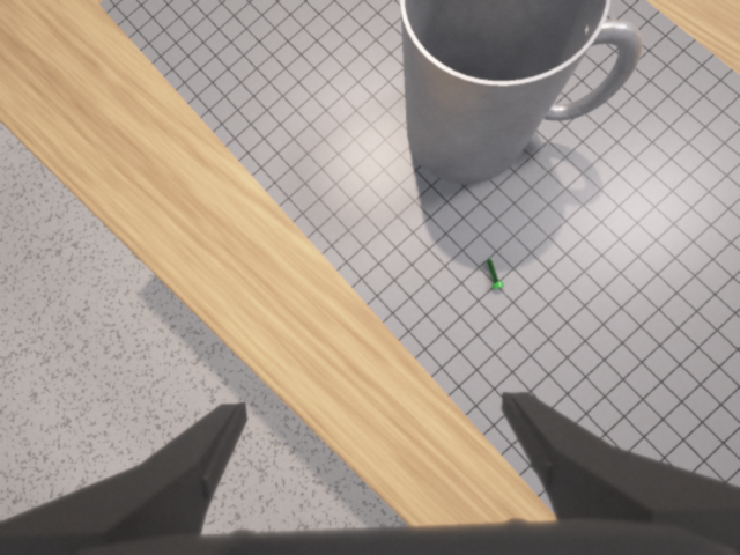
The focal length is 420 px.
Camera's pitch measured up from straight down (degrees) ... 10
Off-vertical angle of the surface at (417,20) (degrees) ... 1
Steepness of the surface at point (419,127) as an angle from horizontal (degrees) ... 89
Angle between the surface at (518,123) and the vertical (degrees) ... 1
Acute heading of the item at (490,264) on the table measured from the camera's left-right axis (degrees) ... 73
